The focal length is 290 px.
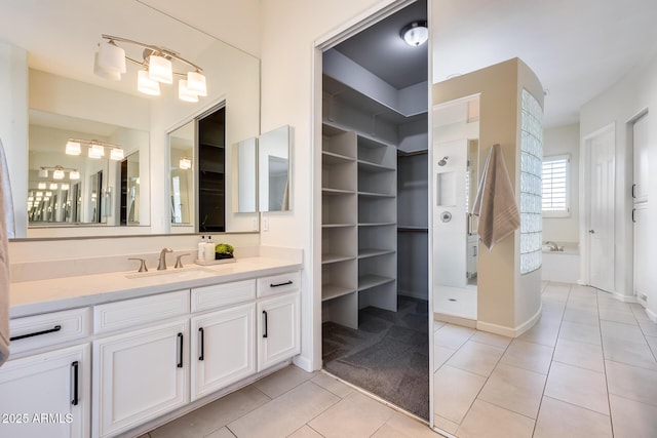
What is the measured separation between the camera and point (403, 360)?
228 cm

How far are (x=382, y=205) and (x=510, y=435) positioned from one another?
2.43m

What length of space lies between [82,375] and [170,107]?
1.68 meters

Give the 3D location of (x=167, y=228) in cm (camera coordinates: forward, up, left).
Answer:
(201, -6, 113)

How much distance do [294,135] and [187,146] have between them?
0.80 meters

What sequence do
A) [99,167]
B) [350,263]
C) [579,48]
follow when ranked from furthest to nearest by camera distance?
[350,263]
[99,167]
[579,48]

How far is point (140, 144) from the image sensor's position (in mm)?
1890

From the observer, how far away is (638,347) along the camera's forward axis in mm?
1150

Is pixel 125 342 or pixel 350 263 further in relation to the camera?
pixel 350 263

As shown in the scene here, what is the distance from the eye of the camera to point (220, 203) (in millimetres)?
2326

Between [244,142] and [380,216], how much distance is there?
71.2 inches

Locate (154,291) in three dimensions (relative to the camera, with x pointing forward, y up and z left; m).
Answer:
(1.44, -0.37, 0.88)

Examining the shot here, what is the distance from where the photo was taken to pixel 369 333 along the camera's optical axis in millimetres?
2773

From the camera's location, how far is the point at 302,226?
218 cm

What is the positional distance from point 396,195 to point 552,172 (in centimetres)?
208

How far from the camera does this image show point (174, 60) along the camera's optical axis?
6.70ft

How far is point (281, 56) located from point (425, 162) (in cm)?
222

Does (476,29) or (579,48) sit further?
(476,29)

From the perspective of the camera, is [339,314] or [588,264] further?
[339,314]

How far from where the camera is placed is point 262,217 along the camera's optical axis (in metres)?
2.48

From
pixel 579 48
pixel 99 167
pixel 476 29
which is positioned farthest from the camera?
pixel 99 167

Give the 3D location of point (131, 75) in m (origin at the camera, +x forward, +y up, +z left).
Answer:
(1.87, 0.94, 1.28)

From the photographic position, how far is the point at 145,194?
192 cm
